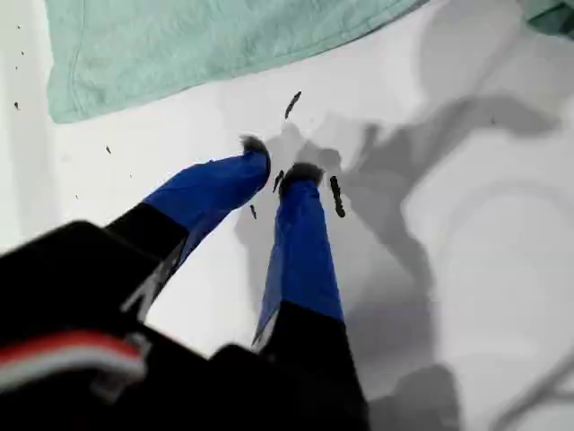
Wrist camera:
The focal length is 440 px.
The surface at (x=572, y=136) is at a depth of 12cm.
The depth of the surface at (x=270, y=149) is 17cm.
From where the picture was taken, the surface at (x=287, y=159) is about 17cm away.
Going straight from the surface at (x=572, y=136) to the surface at (x=287, y=159) covers 9cm.
